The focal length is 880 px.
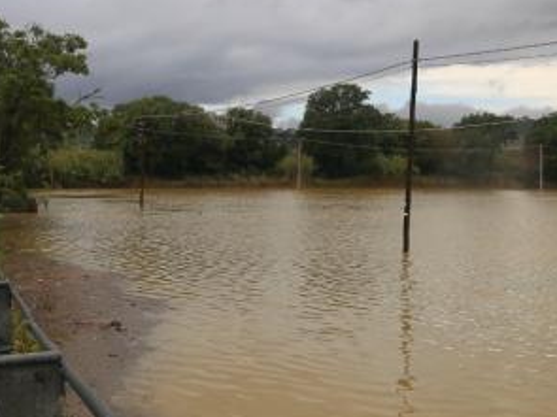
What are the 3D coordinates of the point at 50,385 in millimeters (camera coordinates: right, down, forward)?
(-906, 704, 3443)

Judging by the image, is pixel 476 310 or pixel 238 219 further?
pixel 238 219

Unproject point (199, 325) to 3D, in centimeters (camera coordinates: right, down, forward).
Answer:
(-126, 187, 1390)

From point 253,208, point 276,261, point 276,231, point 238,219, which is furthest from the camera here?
point 253,208

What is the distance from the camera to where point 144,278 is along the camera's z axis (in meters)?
20.0

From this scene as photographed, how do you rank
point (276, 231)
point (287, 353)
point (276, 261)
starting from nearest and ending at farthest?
point (287, 353) → point (276, 261) → point (276, 231)

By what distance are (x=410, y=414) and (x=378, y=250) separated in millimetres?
19353

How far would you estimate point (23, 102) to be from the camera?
47.0m

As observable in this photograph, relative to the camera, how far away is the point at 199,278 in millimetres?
19883

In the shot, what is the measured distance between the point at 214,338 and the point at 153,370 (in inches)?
83.8

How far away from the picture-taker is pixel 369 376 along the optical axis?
10.7 metres

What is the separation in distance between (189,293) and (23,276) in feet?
14.6

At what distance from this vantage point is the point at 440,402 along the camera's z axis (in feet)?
31.6

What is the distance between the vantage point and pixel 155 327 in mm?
13729

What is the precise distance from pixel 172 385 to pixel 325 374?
192 centimetres

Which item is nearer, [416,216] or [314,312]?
[314,312]

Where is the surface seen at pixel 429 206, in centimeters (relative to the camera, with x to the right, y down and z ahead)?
(1081, -7, 6339)

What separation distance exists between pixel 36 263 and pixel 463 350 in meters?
13.7

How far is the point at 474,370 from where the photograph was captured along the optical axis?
36.8 feet

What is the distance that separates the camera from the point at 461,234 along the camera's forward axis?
119 ft

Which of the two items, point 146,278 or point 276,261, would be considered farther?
point 276,261

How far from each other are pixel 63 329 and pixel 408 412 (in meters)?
6.09

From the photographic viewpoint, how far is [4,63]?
47725mm
